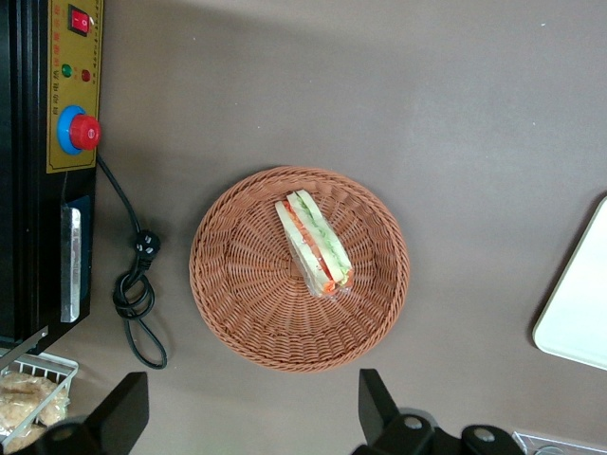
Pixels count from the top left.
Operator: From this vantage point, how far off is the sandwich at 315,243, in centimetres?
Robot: ~44.0 centimetres
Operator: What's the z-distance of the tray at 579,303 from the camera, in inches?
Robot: ~21.6 inches
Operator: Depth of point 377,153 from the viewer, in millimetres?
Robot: ~505 millimetres
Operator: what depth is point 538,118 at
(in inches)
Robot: ~19.3 inches
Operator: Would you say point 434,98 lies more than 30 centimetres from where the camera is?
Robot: Yep
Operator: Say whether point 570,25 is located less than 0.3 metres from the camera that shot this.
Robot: Nope
